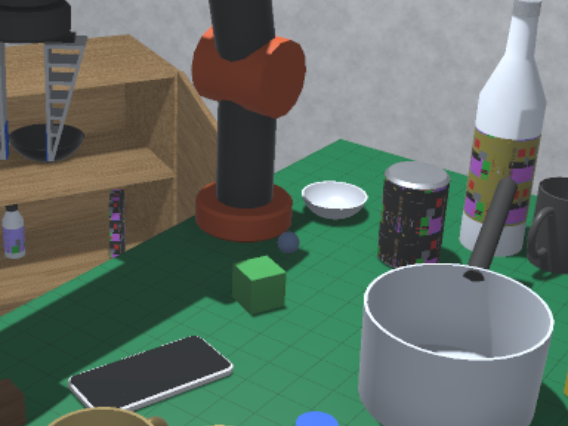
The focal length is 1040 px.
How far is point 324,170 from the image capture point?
145.3cm

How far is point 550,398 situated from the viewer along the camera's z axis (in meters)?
0.986

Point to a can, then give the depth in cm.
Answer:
[413,213], 116.3 cm

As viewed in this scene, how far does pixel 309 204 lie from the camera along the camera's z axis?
129.7 cm

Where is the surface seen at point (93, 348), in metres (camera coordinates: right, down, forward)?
(-0.188, 0.134, 1.021)

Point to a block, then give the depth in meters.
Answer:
(259, 284), 1.083 meters

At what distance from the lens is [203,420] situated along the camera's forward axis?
926mm

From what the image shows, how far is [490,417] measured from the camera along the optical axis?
89.7 centimetres

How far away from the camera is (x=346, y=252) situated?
123.4cm

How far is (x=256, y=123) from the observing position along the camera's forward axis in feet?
3.944

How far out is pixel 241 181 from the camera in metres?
1.232
